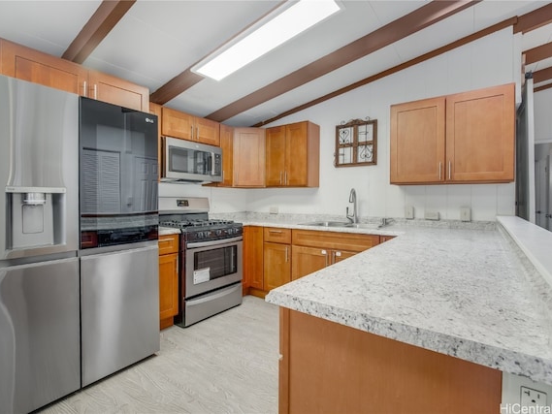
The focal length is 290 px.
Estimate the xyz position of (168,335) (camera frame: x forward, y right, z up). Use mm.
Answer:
(2513, -951, -1138)

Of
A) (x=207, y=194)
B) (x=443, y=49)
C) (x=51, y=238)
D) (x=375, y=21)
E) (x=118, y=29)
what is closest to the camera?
(x=51, y=238)

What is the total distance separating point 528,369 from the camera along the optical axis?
1.61 ft

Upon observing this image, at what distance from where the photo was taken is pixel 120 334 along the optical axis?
6.42ft

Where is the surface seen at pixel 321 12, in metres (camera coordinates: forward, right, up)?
(1.88, 0.29, 1.27)

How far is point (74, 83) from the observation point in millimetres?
2066

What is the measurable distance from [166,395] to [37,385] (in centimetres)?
70

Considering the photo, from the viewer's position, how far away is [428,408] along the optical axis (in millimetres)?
647

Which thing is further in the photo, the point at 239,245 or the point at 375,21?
the point at 239,245

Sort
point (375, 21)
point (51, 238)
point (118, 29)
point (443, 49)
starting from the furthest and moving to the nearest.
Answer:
point (443, 49) → point (375, 21) → point (118, 29) → point (51, 238)

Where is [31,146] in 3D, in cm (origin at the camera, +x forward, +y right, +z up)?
(154, -134, 33)

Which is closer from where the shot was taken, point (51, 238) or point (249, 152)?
point (51, 238)

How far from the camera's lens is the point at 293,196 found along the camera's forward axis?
398cm

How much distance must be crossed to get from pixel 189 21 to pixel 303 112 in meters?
2.09

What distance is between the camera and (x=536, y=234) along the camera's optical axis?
1.29m

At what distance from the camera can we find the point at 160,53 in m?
2.35

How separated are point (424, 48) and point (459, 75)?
433mm

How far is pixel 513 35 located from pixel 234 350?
3667mm

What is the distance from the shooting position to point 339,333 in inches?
30.0

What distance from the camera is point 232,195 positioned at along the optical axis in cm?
411

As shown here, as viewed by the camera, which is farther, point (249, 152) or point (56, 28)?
point (249, 152)

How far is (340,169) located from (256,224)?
1253mm

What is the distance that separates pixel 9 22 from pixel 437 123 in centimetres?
327
